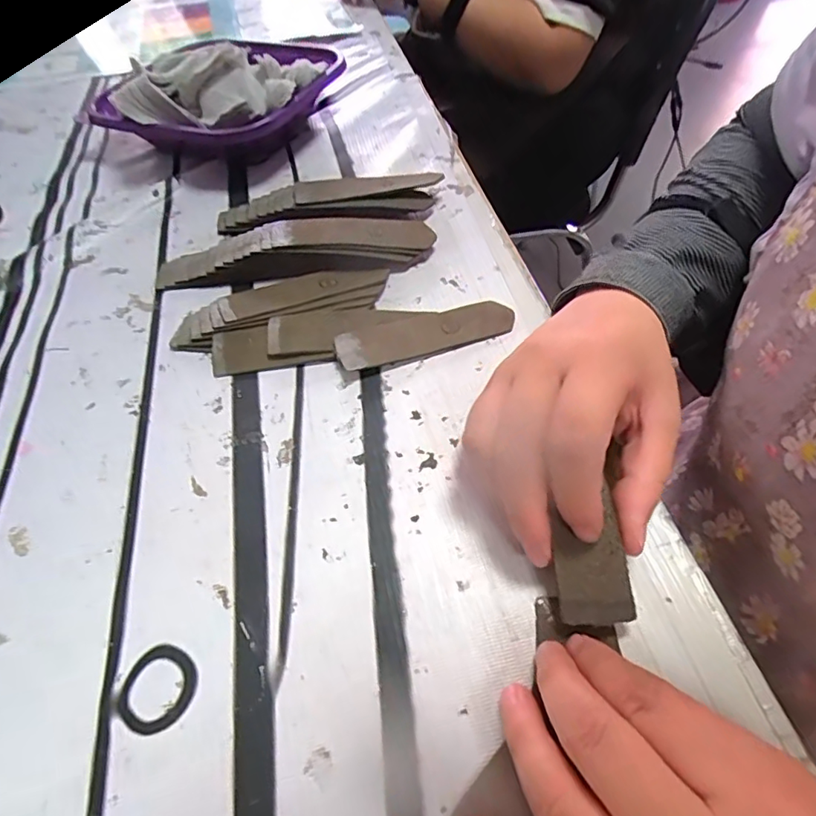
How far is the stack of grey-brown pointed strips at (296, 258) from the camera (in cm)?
36.0
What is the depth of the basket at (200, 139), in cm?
45.8
